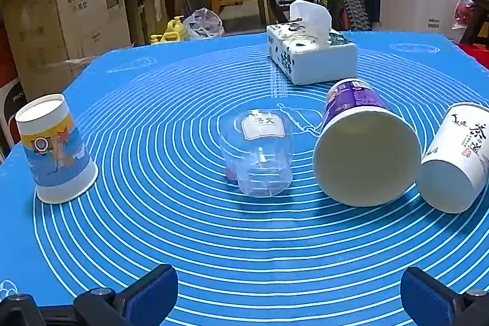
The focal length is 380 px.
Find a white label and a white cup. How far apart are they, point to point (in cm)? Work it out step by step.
White label: pixel (258, 125), depth: about 29.2 cm
White cup: pixel (471, 141), depth: about 26.9 cm
Difference in the image plane: about 16.3 cm
Depth difference = 29.2 - 26.9 = 2.3 cm
Total distance = sqrt(difference in the image plane^2 + depth difference^2) = sqrt(16.3^2 + 2.3^2) = 16.5 cm
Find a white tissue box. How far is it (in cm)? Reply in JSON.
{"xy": [309, 60], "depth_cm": 46.1}
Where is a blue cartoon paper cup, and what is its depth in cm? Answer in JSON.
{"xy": [61, 166], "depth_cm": 29.5}
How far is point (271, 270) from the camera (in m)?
0.250
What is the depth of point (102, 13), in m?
1.049
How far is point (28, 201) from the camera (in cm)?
31.1
